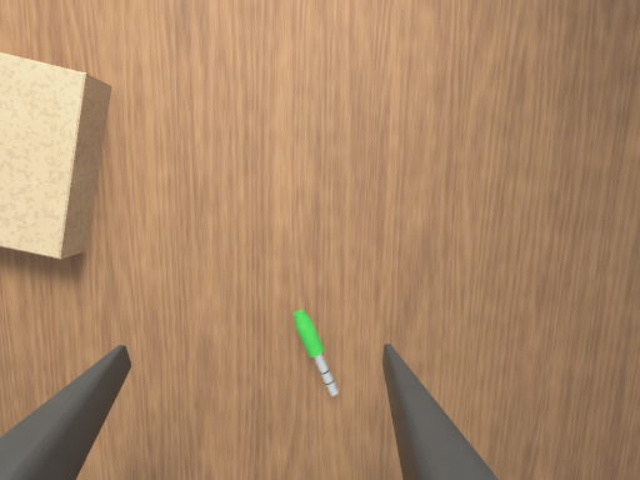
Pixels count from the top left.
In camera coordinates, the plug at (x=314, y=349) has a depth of 0.229 m.
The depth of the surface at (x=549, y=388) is 0.251 m.
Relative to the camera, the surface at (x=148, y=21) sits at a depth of 0.208 m.
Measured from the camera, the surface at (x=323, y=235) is 0.230 m away.
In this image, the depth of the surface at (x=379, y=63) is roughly 0.216 m.
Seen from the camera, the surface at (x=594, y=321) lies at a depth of 0.245 m.
